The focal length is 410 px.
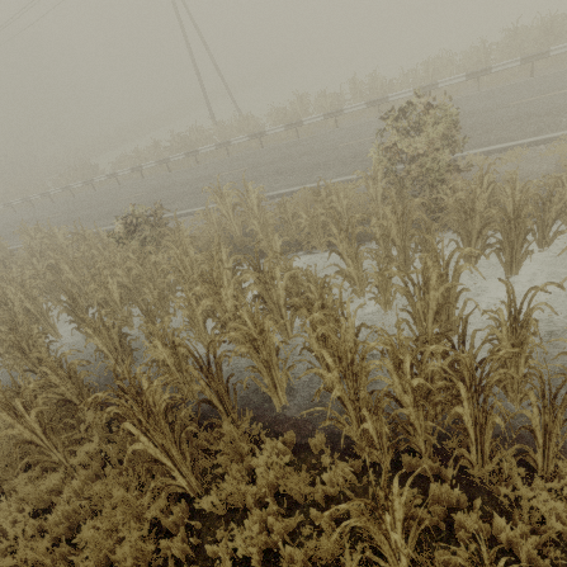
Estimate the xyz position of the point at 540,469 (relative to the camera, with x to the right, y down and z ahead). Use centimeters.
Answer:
(277, 203, 443)

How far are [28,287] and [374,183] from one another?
9.04 metres

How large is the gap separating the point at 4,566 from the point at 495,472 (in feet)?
19.9

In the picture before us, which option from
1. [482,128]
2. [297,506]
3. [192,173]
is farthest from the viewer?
[192,173]

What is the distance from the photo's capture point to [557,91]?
1406 cm

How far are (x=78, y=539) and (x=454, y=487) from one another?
476 centimetres

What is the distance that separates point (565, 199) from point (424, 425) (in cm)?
547

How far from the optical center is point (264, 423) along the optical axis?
6174 millimetres

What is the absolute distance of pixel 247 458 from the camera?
17.0 feet

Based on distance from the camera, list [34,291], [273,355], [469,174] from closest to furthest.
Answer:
[273,355] → [34,291] → [469,174]

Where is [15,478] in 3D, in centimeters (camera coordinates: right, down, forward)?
(-435, 317, 620)

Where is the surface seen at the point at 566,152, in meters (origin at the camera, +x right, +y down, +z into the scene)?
(6.29, -2.88, 9.60)

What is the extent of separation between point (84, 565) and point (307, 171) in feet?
43.6

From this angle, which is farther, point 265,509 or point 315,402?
point 315,402

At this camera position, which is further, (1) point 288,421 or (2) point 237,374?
(2) point 237,374

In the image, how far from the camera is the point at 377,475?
4956mm

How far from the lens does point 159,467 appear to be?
558 cm

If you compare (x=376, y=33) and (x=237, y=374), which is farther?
(x=376, y=33)

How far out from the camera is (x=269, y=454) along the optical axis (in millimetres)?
5204

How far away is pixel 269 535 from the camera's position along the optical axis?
14.9ft

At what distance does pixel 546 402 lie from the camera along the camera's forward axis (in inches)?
160
